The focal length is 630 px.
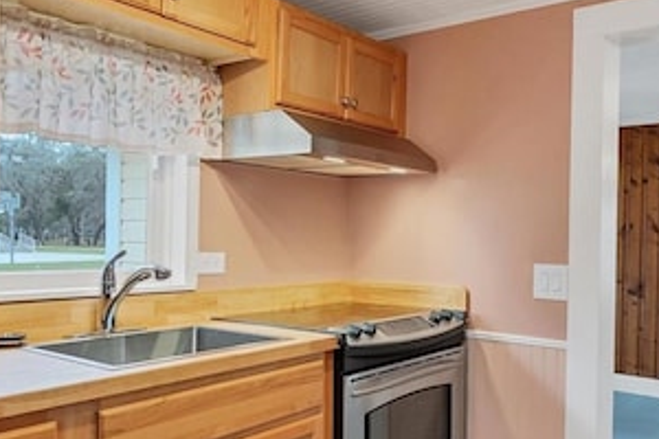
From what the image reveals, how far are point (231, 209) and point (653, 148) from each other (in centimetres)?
379

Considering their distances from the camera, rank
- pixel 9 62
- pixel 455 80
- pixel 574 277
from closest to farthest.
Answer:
1. pixel 9 62
2. pixel 574 277
3. pixel 455 80

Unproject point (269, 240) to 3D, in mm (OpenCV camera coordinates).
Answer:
(-253, 97, 2822)

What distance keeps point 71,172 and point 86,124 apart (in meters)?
0.26

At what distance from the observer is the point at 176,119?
2.40m

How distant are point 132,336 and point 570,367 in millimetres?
1613

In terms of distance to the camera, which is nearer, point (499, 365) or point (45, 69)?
point (45, 69)

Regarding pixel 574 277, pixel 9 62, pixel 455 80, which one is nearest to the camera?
pixel 9 62

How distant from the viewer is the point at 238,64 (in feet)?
8.17

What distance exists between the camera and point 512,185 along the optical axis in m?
2.60

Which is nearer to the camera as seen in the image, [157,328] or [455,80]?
[157,328]

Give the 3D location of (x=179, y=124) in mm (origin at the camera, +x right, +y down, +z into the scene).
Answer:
(-541, -347, 2410)

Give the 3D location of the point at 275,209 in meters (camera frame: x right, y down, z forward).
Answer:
(-0.23, -0.04, 2.85)

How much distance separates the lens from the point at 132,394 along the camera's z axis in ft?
5.16

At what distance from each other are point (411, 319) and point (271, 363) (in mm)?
751

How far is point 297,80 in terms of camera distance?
2.49 metres

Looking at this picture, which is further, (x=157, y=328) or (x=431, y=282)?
(x=431, y=282)

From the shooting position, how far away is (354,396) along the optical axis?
2093mm

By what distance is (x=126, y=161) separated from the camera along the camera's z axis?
8.26ft

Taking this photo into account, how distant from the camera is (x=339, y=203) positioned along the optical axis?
3155 mm

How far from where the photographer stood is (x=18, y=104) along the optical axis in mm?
1991

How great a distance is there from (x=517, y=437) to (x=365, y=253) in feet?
3.67

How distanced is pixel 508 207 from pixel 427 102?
647 millimetres
